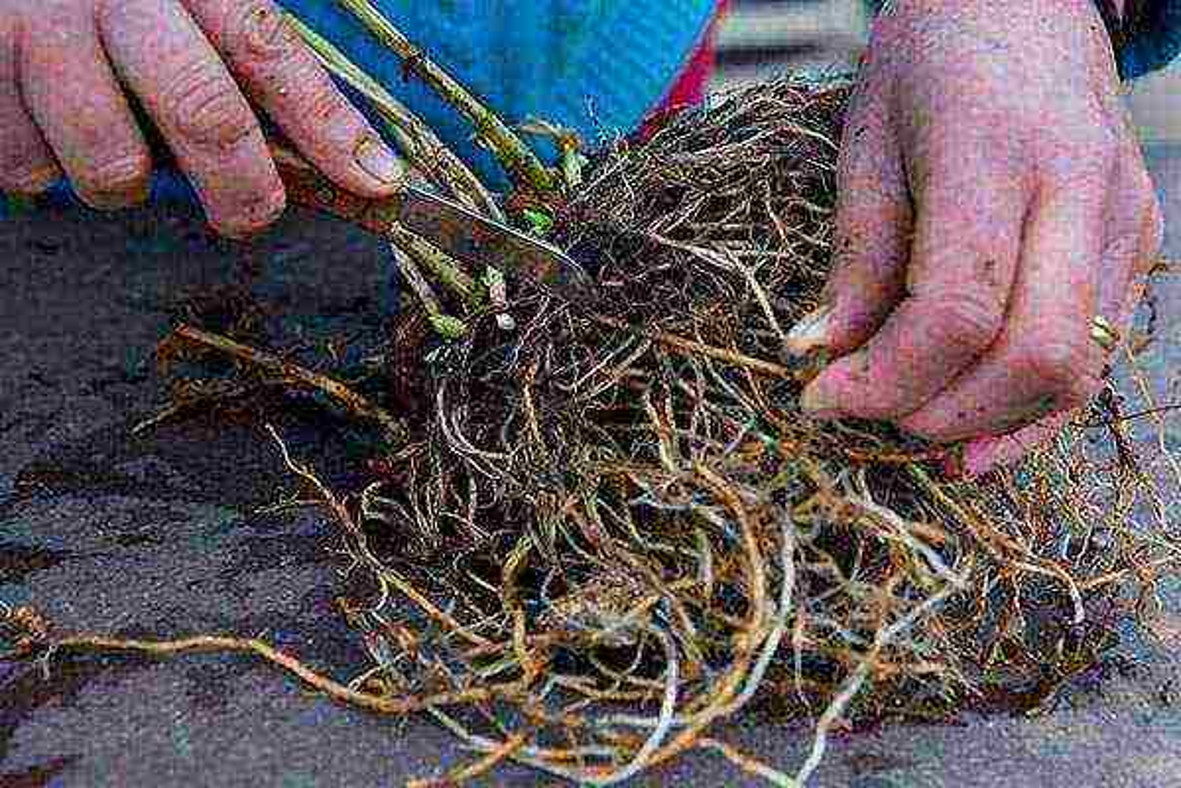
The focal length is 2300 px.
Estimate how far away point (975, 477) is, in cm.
71.9
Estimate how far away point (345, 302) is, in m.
0.993
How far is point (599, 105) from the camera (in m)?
1.039
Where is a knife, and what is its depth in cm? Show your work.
Position in the image: (435, 225)
Opposite edges: (278, 170), (589, 280)
Span in the image = sqrt((589 - 278)^2 + (280 - 170)^2) = 330 px
Real span: about 10.3 cm
Depth = focal length * real span / span in the image = 2300 * 10.3 / 330 = 71.8 cm
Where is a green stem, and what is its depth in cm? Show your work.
Position in the image: (404, 127)
Opposite edges: (286, 14), (500, 221)
Span in the image = sqrt((500 - 286)^2 + (221 - 14)^2) = 298 px
Real span: about 10.2 cm
Depth = focal length * real span / span in the image = 2300 * 10.2 / 298 = 78.7 cm
